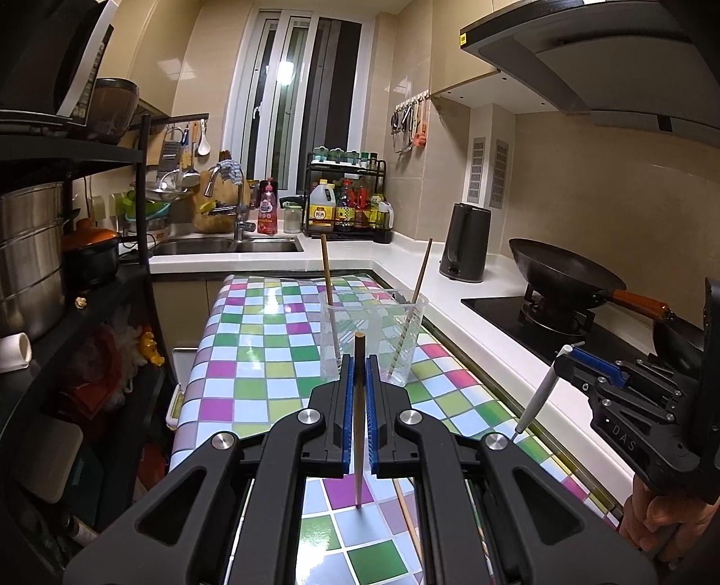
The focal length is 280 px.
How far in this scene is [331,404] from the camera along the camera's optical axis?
3.50 inches

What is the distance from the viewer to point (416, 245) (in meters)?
1.156

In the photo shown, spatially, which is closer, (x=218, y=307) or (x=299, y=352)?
(x=299, y=352)

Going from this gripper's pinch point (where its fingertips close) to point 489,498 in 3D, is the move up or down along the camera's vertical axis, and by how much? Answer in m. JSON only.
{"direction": "down", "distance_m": 0.019}

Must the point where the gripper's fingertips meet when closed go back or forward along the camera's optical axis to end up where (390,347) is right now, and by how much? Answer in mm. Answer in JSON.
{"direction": "forward", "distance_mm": 278}

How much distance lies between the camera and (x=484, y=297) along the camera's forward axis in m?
0.713

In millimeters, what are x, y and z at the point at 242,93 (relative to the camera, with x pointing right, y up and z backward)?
(-666, 1125, -1160)

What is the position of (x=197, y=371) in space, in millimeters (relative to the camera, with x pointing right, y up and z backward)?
(-275, -132, -397)

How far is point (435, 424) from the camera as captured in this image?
74 millimetres

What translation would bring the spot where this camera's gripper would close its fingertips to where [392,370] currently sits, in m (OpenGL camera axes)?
(0.052, -0.090, -0.300)

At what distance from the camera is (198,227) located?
47.23 inches

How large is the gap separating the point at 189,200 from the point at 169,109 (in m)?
0.538

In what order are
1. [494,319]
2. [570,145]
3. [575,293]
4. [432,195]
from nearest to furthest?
[575,293]
[494,319]
[570,145]
[432,195]

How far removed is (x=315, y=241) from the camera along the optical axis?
1.227m

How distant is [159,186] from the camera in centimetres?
100.8

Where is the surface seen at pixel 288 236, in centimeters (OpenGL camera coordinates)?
(-35.7, 27.9, -132.8)

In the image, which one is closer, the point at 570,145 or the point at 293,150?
the point at 570,145

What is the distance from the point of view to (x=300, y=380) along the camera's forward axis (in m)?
0.427

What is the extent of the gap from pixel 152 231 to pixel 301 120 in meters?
0.987

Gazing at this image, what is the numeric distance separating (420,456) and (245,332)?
53.8cm

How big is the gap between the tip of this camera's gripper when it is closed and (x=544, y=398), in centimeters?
17.5

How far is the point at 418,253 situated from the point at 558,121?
846mm

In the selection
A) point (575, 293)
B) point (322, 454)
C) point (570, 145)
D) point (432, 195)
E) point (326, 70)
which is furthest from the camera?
point (326, 70)

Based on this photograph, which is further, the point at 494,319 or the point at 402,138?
the point at 402,138

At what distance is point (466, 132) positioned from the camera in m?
1.021

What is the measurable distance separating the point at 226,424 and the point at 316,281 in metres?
0.572

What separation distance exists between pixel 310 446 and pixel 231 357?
1.440 feet
